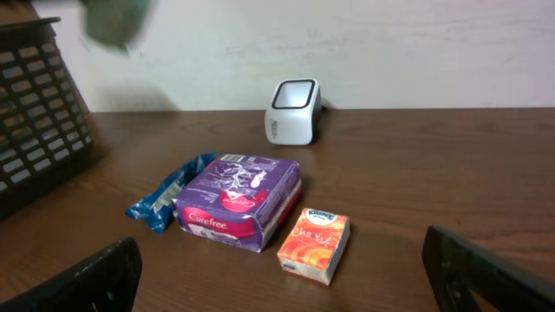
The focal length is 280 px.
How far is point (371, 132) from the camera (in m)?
0.51
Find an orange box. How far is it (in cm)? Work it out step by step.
Location: (310, 250)
Edges: (301, 275), (325, 212)
Apparent span = sqrt((325 - 301)**2 + (275 - 212)**2) = 67 px
True span ~ 6.9 cm
Depth = focal length * true span / apparent span = 280 * 6.9 / 67 = 28.8 cm
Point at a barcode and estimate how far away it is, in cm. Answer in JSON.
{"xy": [228, 157], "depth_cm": 39.8}
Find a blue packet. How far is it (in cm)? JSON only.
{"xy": [151, 209], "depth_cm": 36.8}
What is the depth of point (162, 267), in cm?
32.0
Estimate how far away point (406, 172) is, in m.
0.39
